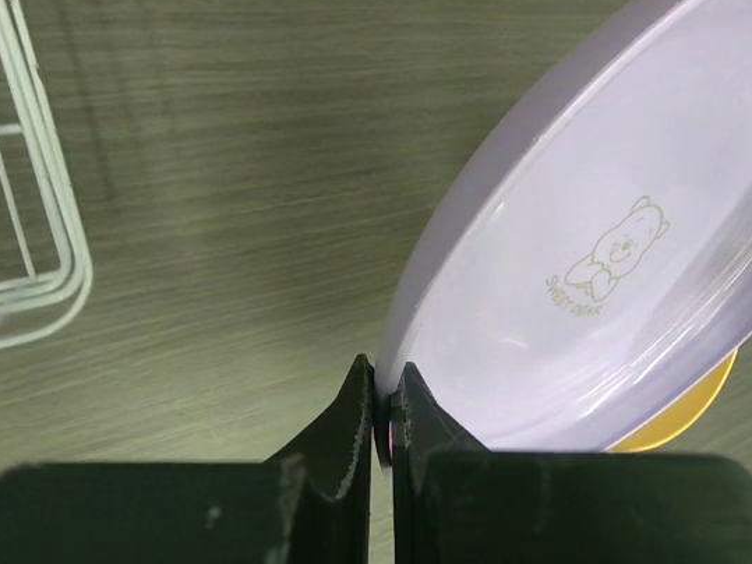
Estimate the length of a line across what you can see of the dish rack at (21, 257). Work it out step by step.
True span ≈ 14.8 cm
Edge pixels: (21, 9), (21, 342)
Span in pixels = 342 - 9 = 333 px
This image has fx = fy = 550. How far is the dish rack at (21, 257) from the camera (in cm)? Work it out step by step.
Depth = focal length × true span / span in pixels = 550 × 14.8 / 333 = 24.4 cm
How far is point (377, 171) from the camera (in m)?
0.318
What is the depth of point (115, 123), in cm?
25.8
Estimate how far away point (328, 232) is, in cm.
30.8
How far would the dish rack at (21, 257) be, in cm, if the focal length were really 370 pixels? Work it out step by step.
Depth = focal length × true span / span in pixels = 370 × 14.8 / 333 = 16.4 cm
